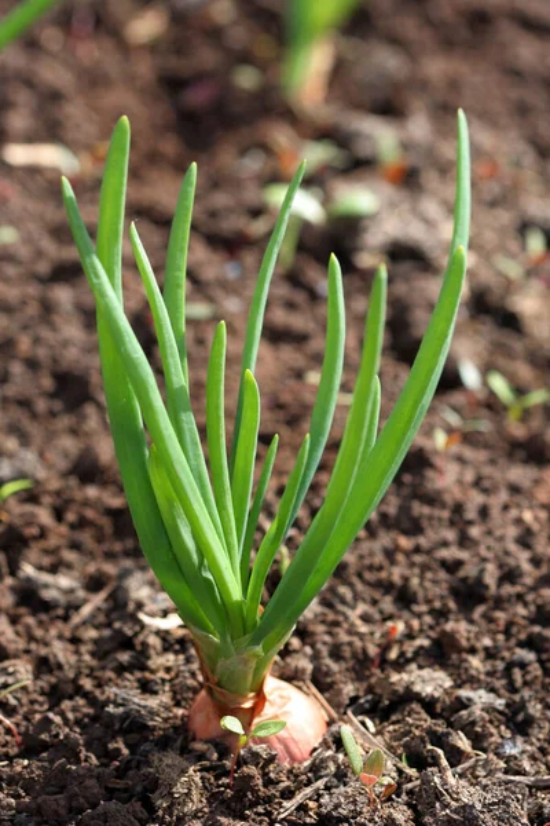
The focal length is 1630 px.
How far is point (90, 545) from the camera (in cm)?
62.1
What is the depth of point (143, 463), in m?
0.48
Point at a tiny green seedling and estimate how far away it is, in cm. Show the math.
Position in the image: (367, 768)
Opposite edges: (341, 727), (387, 799)
Apparent size = sqrt((387 - 341)^2 + (799 - 727)^2) = 85 px
Actual size: about 2.5 cm
Distance from the camera = focal length * actual size / apparent size = 1630 * 2.5 / 85 = 47.9 cm
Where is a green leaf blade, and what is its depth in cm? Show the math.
Position in the image: (154, 416)
Opposite edges: (63, 181), (241, 631)
Apparent size = sqrt((241 - 63)^2 + (631 - 181)^2) = 484 px
Actual size: about 13.4 cm
Distance from the camera = focal length * actual size / apparent size = 1630 * 13.4 / 484 = 45.1 cm
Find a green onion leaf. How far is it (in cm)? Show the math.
Position in the image: (260, 299)
Opposite edges: (230, 467), (304, 161)
Apparent size = sqrt((304 - 230)^2 + (467 - 161)^2) = 315 px
Actual size: about 9.6 cm
Distance from the camera = focal length * actual size / apparent size = 1630 * 9.6 / 315 = 49.7 cm
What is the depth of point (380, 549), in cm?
61.0
